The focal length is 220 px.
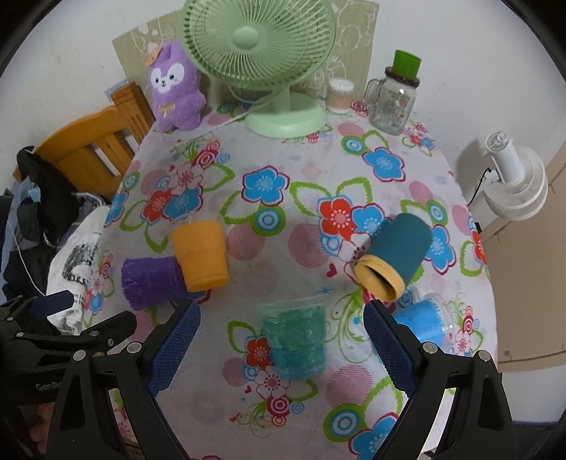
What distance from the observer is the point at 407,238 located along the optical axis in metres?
0.231

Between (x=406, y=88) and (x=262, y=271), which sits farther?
(x=406, y=88)

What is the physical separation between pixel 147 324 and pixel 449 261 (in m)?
0.459

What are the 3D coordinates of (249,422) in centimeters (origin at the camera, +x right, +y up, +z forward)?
(-4.1, -22.8, 18.2)

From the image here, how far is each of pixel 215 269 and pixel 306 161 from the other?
236 mm

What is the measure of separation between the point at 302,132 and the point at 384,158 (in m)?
0.164

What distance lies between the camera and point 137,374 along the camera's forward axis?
50mm

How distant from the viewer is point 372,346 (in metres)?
0.222

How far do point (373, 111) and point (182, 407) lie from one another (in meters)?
0.614

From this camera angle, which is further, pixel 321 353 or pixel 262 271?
pixel 262 271

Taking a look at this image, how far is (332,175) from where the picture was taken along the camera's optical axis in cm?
34.5

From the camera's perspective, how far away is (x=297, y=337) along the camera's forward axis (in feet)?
0.587

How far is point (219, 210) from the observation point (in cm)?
32.1

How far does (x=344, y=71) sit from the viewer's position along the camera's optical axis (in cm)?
40.2

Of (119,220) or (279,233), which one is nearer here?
(279,233)

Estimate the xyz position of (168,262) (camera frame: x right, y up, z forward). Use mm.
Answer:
(-135, -37, 230)

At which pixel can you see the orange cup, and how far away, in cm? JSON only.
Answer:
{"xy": [201, 255], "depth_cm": 23.0}

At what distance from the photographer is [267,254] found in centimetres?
28.5
